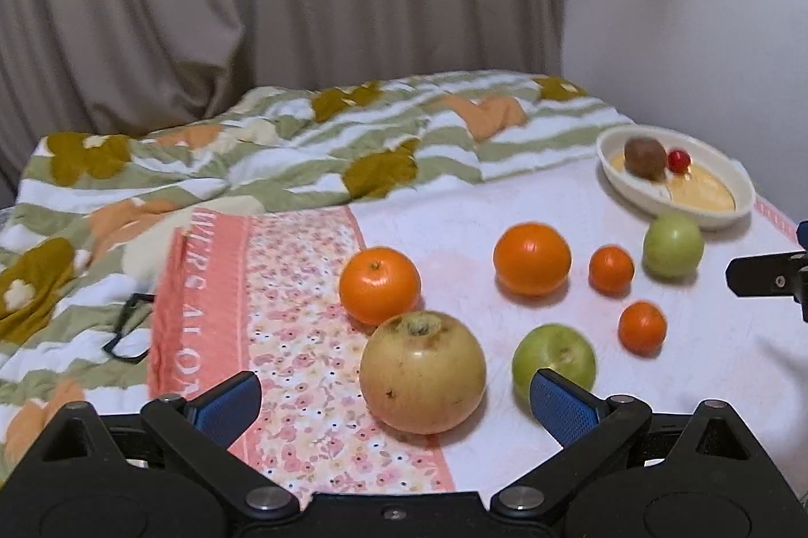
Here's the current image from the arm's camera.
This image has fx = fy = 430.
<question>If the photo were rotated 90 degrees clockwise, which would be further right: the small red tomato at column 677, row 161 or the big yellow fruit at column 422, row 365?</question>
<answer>the small red tomato</answer>
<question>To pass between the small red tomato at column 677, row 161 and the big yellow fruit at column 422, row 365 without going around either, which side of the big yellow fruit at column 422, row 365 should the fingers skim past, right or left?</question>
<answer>right</answer>
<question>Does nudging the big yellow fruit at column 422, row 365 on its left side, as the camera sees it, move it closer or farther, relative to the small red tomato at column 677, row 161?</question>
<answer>closer</answer>
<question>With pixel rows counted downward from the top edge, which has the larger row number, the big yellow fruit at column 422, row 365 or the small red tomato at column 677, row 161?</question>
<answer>the big yellow fruit</answer>
